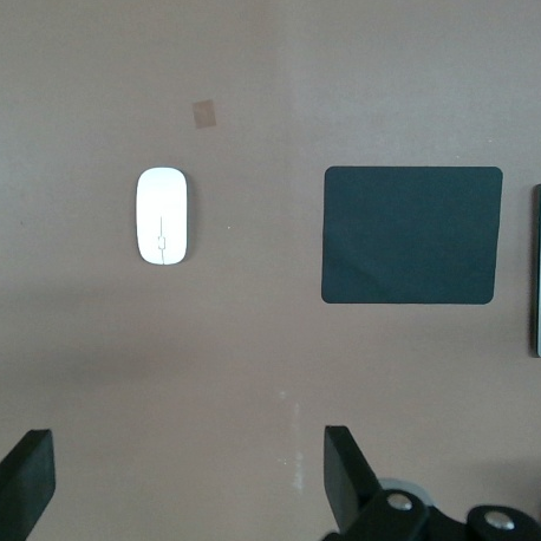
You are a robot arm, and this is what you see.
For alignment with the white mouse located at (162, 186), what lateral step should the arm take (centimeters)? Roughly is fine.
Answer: left 6 centimeters
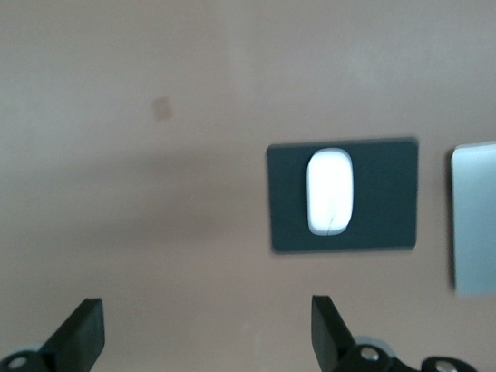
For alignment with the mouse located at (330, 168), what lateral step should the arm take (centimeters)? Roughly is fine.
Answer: right 15 centimeters
